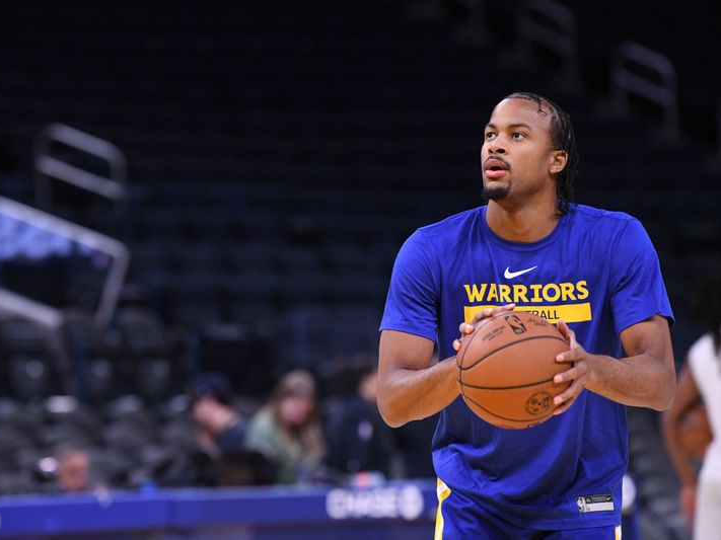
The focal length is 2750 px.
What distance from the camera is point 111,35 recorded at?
39103mm

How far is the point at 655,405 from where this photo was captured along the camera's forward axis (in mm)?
6817

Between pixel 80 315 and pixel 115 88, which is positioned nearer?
pixel 80 315

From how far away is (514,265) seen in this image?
7.10m

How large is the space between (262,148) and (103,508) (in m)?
23.2

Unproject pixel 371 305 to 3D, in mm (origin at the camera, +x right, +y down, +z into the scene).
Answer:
(118, 377, 29236)

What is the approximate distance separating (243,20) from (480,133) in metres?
5.01

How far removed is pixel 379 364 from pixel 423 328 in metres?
0.14

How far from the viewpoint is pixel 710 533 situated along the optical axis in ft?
37.0

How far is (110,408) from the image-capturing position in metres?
24.7

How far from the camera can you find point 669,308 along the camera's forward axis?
7.14m

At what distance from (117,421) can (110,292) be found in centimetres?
530

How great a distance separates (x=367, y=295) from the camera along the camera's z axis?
29970mm

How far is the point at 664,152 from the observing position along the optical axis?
38778 millimetres

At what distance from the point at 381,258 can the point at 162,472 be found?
524 inches

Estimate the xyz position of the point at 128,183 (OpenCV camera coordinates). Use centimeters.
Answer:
(-277, -103, 3283)

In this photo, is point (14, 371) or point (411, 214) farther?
point (411, 214)

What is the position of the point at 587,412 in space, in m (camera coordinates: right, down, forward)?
(0.59, 0.37, 7.12)

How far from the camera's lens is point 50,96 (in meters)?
35.6

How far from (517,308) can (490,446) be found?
39 centimetres

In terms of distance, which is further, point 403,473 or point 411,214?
point 411,214

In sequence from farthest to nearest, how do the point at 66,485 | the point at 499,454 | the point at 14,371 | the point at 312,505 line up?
the point at 14,371, the point at 66,485, the point at 312,505, the point at 499,454

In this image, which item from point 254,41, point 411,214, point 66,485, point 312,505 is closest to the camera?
point 312,505
